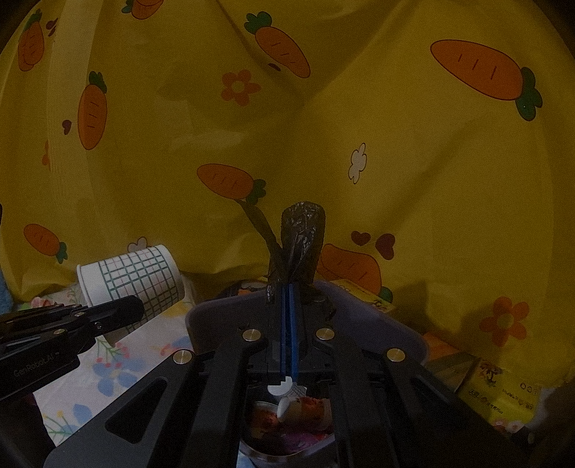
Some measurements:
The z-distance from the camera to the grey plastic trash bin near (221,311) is 29.5 cm.
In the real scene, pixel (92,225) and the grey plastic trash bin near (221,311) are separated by 34.8 cm, point to point.
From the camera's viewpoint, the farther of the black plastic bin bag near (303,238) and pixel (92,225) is pixel (92,225).
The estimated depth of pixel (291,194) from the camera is 54.0 cm.
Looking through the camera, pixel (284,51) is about 32.4 cm away.
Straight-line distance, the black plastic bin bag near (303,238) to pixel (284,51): 40.0 cm.
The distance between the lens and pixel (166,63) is 33.9 cm.
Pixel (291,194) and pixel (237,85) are 28.6 cm apart.
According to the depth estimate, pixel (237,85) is 39.2 cm from the camera.
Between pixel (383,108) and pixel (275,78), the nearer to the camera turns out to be pixel (383,108).
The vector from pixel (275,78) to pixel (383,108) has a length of 24.8 cm.
